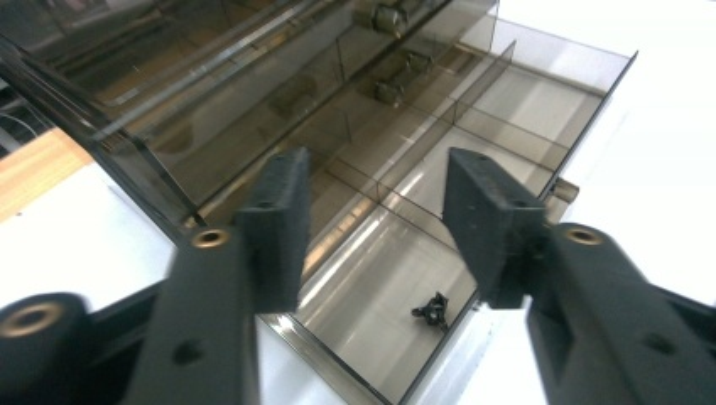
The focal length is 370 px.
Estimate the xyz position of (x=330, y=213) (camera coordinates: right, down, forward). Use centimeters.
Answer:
(-1.4, 0.5, 18.8)

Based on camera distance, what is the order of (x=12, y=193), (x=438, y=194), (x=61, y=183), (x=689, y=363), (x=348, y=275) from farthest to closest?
(x=12, y=193)
(x=61, y=183)
(x=438, y=194)
(x=348, y=275)
(x=689, y=363)

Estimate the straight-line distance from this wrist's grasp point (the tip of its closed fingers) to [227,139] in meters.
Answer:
0.047

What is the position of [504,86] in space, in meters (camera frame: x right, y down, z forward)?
(0.094, -0.075, 0.236)

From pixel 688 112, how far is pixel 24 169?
43.6cm

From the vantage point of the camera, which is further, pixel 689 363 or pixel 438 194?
pixel 438 194

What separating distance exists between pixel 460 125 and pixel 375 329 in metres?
0.130

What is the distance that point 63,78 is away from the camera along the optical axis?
0.102 meters

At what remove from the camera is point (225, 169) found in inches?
4.57

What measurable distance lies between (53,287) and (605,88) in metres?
0.325

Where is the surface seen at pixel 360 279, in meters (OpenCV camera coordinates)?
(0.001, 0.035, 0.167)

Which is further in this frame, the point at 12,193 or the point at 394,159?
the point at 12,193

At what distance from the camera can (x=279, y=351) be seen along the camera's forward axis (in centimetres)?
15.3

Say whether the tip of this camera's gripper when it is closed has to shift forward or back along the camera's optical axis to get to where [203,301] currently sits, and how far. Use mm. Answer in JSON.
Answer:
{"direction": "back", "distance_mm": 47}

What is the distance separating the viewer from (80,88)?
98 mm

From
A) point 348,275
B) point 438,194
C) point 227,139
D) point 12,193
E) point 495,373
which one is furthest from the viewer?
point 12,193

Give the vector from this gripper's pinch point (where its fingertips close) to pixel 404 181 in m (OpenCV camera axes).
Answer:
(0.020, -0.007, 0.089)

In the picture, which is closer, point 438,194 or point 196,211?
point 196,211

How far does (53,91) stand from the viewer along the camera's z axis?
98 mm

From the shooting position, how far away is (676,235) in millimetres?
166

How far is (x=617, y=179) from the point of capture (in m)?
0.188

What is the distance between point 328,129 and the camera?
15.1 centimetres

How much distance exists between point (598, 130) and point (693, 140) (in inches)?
1.81

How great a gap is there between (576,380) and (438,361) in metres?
0.089

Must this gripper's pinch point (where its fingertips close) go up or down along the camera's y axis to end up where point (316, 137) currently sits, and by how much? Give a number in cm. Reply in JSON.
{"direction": "up", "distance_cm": 2.2}

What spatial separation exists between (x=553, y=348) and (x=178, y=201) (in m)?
0.101

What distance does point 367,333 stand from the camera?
15.3cm
